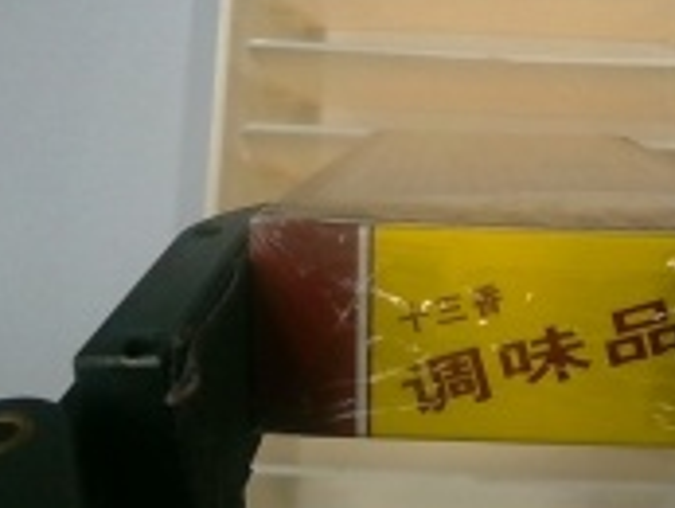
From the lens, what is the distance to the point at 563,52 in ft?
0.829

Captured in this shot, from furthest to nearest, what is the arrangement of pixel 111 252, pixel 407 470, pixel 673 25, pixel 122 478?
1. pixel 111 252
2. pixel 407 470
3. pixel 673 25
4. pixel 122 478

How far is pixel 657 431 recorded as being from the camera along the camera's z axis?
0.080 metres

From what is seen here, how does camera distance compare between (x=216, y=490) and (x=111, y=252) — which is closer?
(x=216, y=490)

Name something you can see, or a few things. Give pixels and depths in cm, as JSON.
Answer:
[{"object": "flat seasoning box", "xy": [548, 338], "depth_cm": 7.9}]

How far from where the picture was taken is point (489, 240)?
0.254ft

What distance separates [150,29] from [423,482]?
0.547ft

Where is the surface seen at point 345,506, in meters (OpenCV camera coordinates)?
(0.003, 0.075, 0.257)

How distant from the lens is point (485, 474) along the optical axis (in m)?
0.252

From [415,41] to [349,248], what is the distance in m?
0.196

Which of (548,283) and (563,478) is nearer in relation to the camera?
(548,283)

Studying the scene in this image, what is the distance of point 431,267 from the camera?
0.079 metres

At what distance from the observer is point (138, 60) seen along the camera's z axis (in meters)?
0.280

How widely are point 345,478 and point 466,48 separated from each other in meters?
0.136

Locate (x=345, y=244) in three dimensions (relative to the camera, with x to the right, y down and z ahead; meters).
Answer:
(0.001, -0.001, 0.080)

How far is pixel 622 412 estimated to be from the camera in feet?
0.261

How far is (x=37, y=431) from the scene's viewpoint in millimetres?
71

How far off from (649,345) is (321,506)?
0.641 feet
